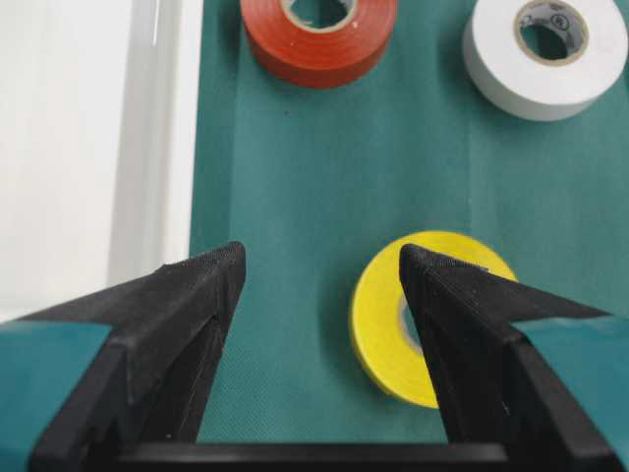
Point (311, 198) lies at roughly 290 mm from the camera.
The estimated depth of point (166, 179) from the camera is 248 mm.
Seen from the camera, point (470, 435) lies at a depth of 120 mm.
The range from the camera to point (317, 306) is 278 mm.
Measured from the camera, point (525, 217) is 292 mm away.
